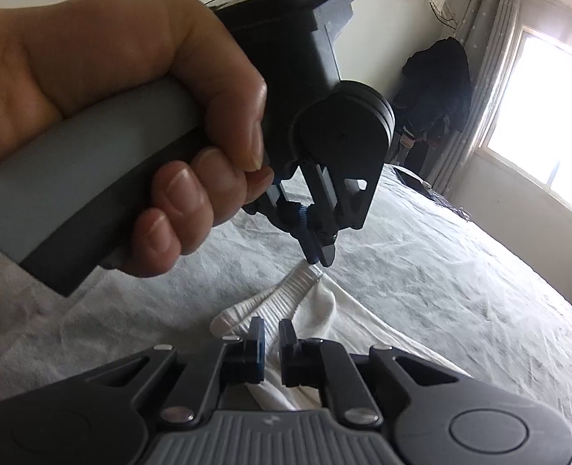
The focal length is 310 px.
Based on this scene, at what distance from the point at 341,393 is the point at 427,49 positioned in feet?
9.638

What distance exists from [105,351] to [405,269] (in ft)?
1.376

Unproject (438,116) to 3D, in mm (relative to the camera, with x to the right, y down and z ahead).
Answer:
(1167, -895, 2087)

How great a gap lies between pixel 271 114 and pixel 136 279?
156mm

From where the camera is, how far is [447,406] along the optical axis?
0.177 feet

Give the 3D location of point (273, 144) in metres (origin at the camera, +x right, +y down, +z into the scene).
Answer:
(-0.007, -0.053, 0.185)

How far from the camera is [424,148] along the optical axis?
2424 millimetres

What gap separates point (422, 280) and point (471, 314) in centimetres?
10.0

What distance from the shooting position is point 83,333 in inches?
6.16

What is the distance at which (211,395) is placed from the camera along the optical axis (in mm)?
64

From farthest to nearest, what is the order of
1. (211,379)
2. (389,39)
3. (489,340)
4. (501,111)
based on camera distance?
(501,111) → (389,39) → (489,340) → (211,379)

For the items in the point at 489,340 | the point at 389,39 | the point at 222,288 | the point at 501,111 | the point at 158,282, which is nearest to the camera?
the point at 158,282

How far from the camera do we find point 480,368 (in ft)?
0.967

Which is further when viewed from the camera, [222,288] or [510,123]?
[510,123]

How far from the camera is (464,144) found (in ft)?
7.178

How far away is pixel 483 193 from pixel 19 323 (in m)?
2.769

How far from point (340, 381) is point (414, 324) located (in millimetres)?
291

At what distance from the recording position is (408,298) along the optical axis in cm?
37.3

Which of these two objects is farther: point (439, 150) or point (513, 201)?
point (439, 150)

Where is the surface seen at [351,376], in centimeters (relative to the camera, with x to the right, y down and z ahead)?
(1.7, 3.6, 7.2)

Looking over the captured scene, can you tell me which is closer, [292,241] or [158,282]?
[158,282]

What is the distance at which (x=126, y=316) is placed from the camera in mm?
185

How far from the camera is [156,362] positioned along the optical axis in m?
0.074
